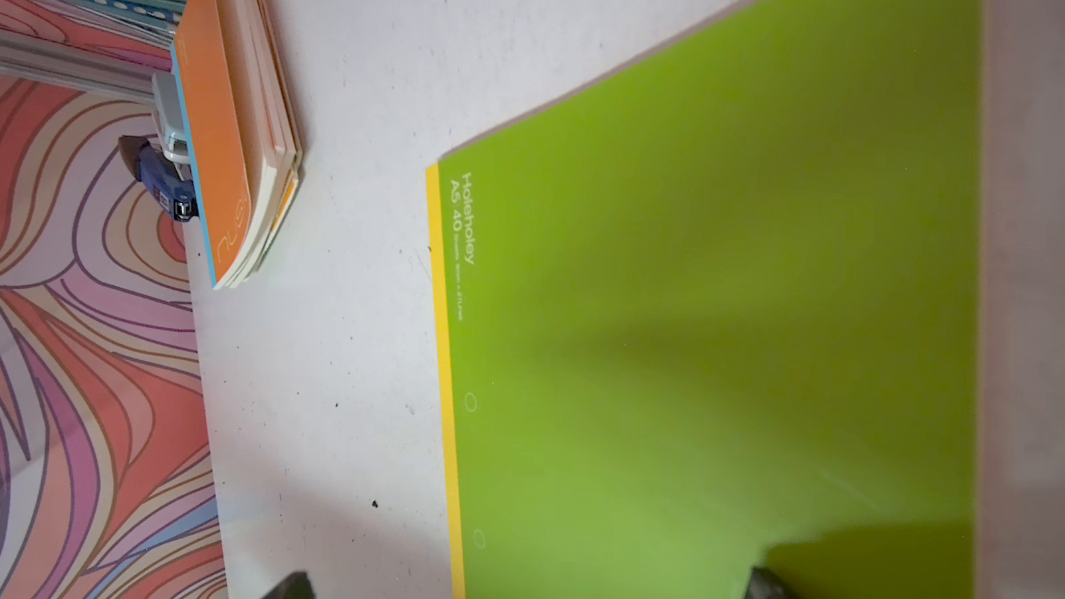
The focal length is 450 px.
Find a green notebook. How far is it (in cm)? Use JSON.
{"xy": [703, 244], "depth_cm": 10.2}
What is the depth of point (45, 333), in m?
0.554
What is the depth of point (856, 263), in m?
0.083
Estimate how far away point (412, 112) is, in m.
0.182
